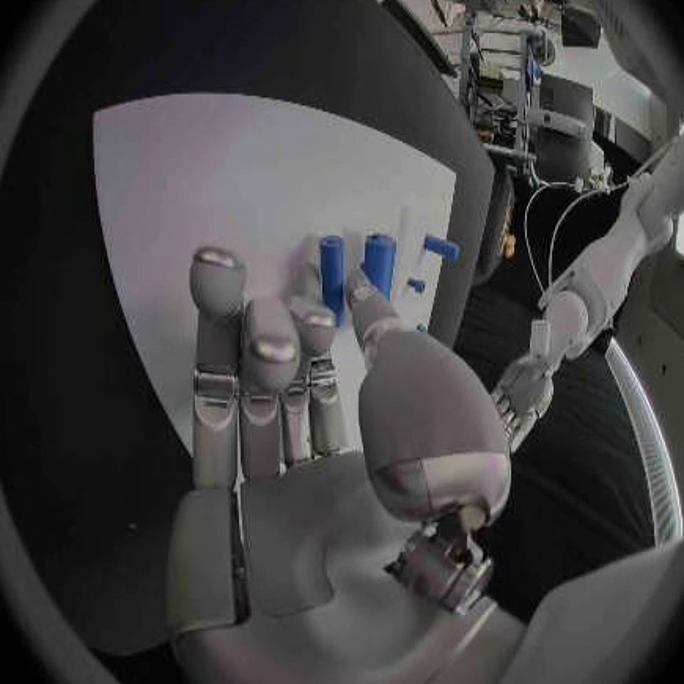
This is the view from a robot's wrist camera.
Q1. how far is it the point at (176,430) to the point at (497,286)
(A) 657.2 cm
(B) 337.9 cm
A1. B

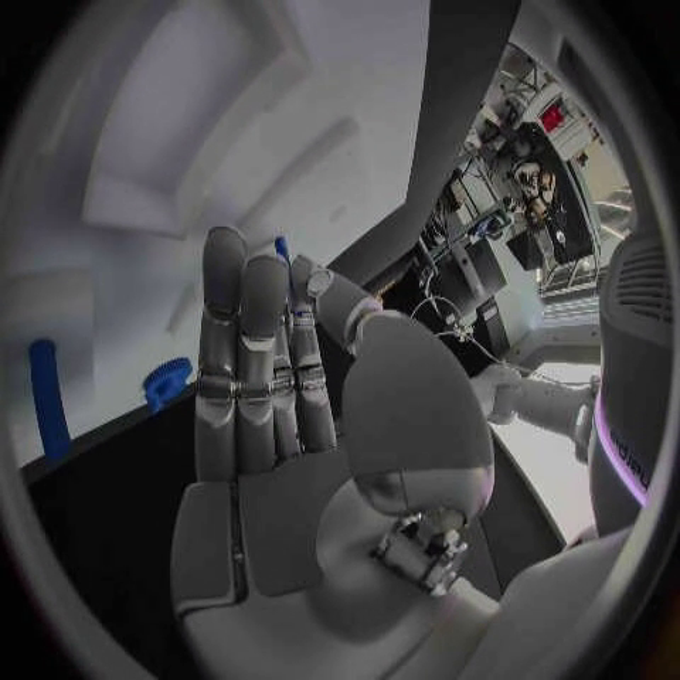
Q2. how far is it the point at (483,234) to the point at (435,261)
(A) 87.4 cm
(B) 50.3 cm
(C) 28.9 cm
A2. B

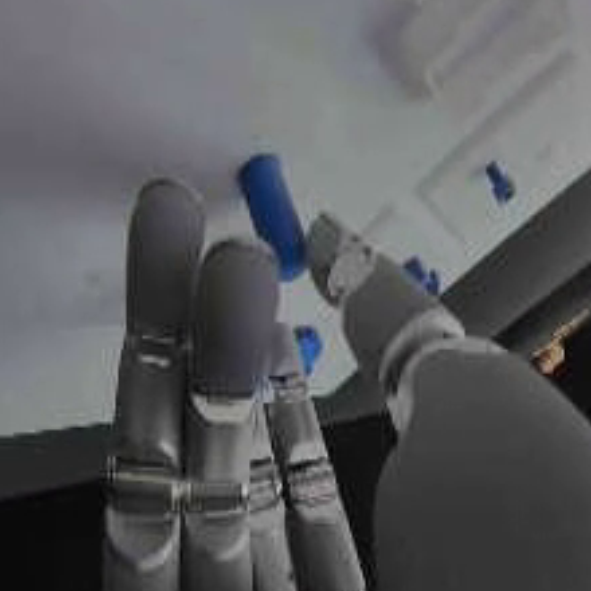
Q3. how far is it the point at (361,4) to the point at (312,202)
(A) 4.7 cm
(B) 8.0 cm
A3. B

